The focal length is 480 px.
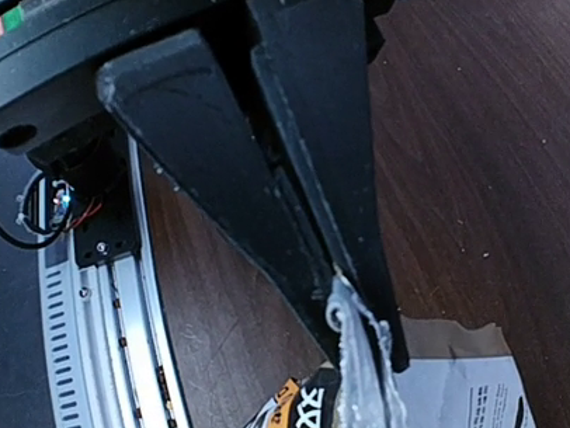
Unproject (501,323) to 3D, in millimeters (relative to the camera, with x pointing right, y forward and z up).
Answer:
(180, 364, -94)

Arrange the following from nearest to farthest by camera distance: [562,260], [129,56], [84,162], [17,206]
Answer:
[129,56] → [562,260] → [84,162] → [17,206]

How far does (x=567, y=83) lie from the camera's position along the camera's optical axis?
47.4 centimetres

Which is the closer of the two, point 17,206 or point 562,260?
point 562,260

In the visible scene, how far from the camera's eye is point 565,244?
0.387 m

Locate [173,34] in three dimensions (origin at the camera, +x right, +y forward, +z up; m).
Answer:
(-0.018, 0.072, 0.029)

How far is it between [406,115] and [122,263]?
322mm

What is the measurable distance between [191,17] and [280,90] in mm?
19

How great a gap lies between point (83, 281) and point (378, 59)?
15.69 inches

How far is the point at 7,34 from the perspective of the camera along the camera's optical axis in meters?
0.068

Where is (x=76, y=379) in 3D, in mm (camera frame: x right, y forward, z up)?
(-193, 391, -149)

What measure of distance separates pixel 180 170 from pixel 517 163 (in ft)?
1.441

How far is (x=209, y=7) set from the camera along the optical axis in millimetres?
71

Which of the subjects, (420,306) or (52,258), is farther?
(52,258)

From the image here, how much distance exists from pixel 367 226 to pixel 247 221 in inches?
0.82

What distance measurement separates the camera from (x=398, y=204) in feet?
1.420

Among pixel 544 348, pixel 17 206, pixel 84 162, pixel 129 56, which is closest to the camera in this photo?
pixel 129 56

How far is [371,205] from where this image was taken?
83 mm

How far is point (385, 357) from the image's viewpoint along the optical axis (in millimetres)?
80

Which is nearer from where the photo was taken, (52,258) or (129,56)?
(129,56)

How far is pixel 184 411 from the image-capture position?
1.213 ft

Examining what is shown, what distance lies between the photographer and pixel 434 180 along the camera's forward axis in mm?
439

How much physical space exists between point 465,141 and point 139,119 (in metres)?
0.440
